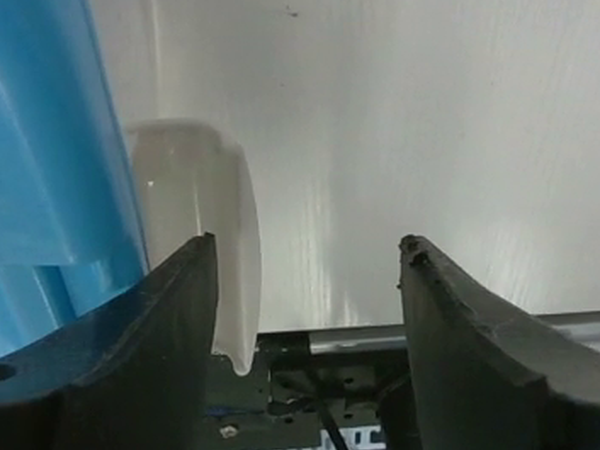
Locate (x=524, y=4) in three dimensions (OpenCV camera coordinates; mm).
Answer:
(97, -96, 278)

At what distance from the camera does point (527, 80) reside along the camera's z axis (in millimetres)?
304

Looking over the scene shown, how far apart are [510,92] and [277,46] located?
113 millimetres

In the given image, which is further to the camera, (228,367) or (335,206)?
(228,367)

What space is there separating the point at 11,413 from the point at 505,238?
13.75 inches

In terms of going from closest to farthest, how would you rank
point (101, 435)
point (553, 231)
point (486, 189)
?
point (101, 435) → point (486, 189) → point (553, 231)

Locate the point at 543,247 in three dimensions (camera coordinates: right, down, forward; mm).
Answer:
(139, 12, 377)

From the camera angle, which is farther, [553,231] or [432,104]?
[553,231]

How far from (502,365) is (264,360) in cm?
35.7

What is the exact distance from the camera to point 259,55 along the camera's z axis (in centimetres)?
28.8

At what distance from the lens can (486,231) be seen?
367mm

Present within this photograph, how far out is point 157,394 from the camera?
0.09 m

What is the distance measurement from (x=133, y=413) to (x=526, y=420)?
0.149 ft

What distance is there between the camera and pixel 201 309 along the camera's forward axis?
12.8 centimetres

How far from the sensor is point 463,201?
13.84 inches

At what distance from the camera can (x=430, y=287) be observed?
0.11 metres

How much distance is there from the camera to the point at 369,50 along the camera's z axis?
0.947ft

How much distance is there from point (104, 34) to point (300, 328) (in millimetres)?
214

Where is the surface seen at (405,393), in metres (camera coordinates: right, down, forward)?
(0.065, 0.103, 0.414)

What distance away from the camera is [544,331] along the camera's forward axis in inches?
3.61

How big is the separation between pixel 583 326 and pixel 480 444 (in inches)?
15.06

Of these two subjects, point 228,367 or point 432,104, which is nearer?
point 432,104

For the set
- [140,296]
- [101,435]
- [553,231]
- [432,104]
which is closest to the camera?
[101,435]
